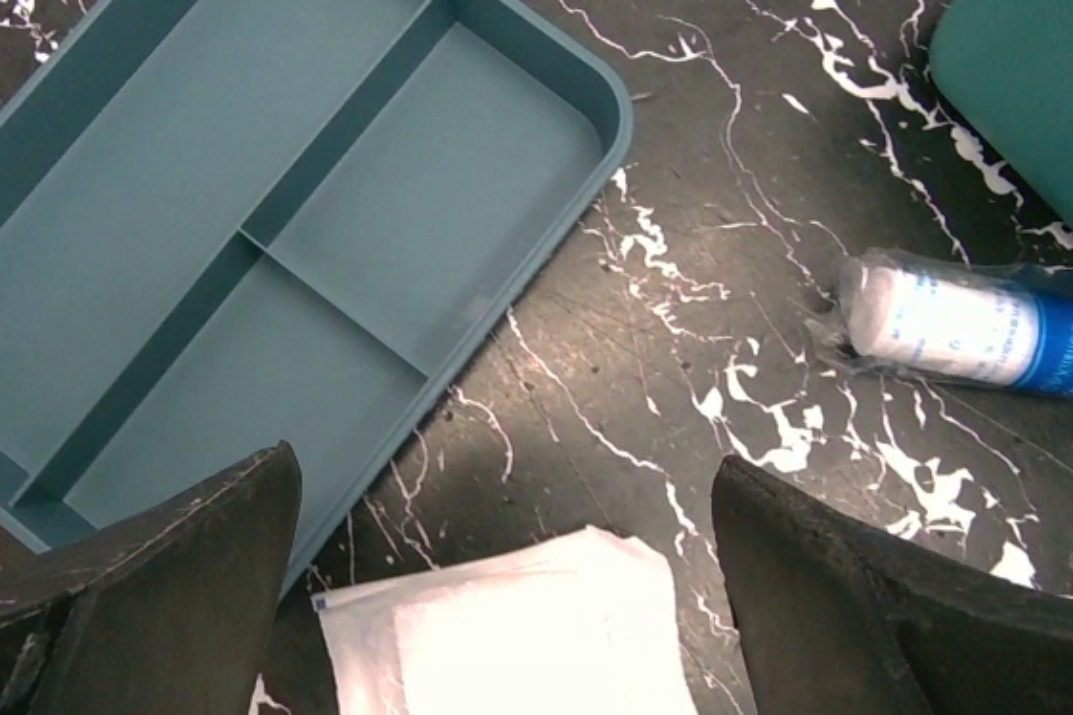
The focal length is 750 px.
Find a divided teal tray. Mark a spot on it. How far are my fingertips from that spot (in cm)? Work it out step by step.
Where the fingertips would meet: pixel (501, 475), depth ≈ 14.9 cm
Divided teal tray: pixel (249, 220), depth ≈ 22.4 cm
Ahead = object depth - fingertip depth = 22.4 - 14.9 = 7.5 cm
Right of the fingertips ≈ -7.6 cm
Down from the fingertips ≈ -6.6 cm
Straight-line distance = sqrt(ahead^2 + right^2 + down^2) = sqrt(7.5^2 + (-7.6)^2 + (-6.6)^2) = 12.6 cm
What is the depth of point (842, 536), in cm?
10.1
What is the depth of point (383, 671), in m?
0.230
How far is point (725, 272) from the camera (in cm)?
24.9
